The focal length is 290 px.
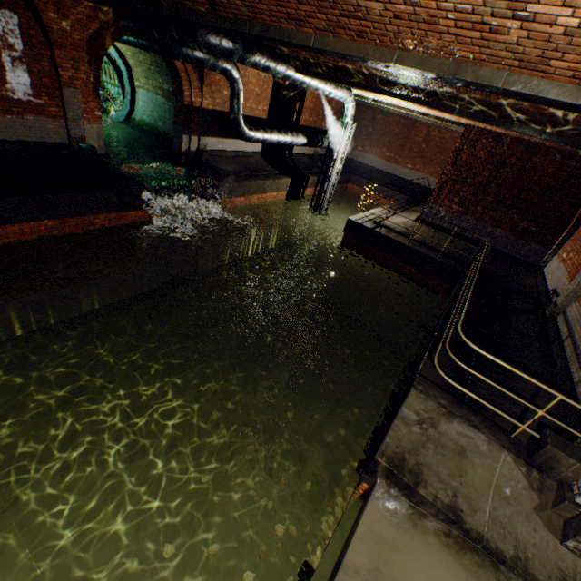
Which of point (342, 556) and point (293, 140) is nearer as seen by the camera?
point (342, 556)

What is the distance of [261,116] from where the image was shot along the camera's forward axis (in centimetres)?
1509

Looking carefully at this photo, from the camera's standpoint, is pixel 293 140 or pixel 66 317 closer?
pixel 66 317

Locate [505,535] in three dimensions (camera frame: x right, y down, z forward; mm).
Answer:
(2665, 3036, 3605)

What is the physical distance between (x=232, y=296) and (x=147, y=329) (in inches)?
169

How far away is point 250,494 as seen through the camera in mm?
7633

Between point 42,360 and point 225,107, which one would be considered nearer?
point 42,360

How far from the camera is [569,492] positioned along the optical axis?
150 inches

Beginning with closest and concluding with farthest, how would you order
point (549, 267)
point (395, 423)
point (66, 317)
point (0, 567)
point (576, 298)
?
point (395, 423), point (0, 567), point (576, 298), point (66, 317), point (549, 267)

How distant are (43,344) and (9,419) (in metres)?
2.28

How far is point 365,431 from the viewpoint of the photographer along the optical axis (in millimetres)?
9117

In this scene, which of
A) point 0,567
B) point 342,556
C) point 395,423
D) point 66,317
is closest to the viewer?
point 342,556

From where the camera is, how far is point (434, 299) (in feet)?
38.5

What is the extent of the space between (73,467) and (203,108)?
1312cm

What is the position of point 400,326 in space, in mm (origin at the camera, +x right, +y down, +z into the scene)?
(4921, 1600, 12961)

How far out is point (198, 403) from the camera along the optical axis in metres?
9.52

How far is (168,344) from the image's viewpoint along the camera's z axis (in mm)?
11039

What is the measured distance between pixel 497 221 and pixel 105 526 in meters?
15.7

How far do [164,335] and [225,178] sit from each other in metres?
6.86

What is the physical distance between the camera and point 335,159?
1426 centimetres

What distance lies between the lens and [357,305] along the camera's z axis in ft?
45.6

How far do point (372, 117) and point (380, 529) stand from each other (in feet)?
81.5

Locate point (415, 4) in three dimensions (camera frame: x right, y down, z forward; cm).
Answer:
(114, -262, 266)
